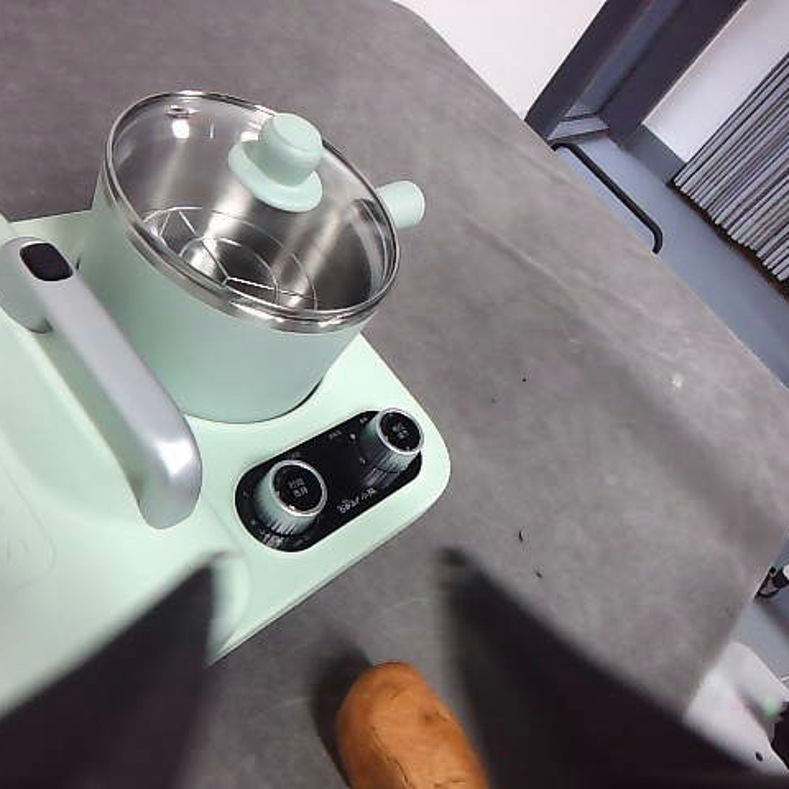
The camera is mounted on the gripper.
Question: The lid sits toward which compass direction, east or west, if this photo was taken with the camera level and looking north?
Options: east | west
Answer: west

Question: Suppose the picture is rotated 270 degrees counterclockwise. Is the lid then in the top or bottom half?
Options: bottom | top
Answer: top

